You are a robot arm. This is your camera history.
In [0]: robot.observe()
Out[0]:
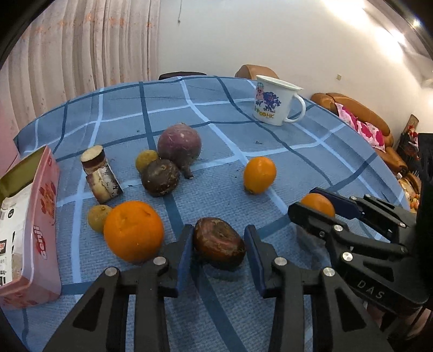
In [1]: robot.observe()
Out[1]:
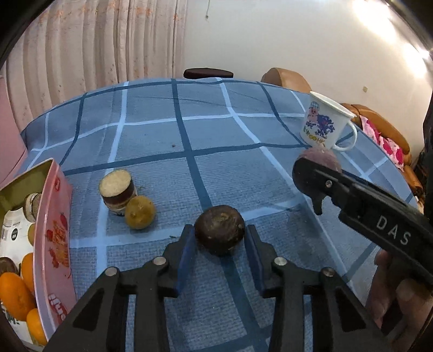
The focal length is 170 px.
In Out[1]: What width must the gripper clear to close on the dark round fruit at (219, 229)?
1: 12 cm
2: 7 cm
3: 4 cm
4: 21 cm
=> 3
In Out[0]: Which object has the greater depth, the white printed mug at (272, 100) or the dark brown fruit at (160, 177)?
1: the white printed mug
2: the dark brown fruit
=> 1
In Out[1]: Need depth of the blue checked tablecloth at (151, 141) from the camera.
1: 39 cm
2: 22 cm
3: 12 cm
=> 2
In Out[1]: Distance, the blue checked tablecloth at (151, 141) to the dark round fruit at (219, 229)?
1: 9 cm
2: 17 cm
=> 2
